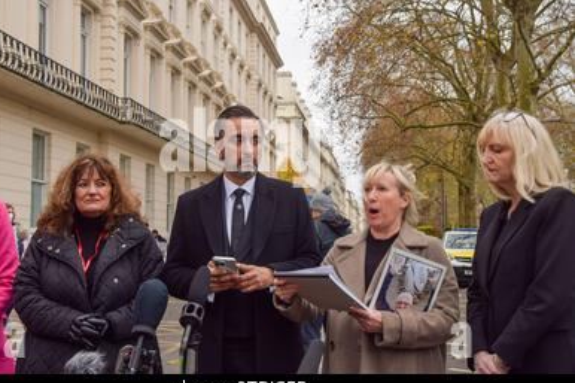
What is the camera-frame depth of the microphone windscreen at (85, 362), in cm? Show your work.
Edge pixels: (64, 364), (107, 364)
Real span parallel to the image plane ≈ 16.0 cm
Apparent span = 107 - 64 = 43 px
Focal length ≈ 780 px
Depth = focal length × real span / apparent span = 780 × 16.0 / 43 = 290.2 cm
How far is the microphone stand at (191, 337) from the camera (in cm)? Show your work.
Edge pixels: (193, 301), (183, 373)
Real span parallel to the image plane ≈ 24.3 cm
Apparent span = √((193 - 183)² + (373 - 301)²) = 73 px
Depth = focal length × real span / apparent span = 780 × 24.3 / 73 = 259.6 cm
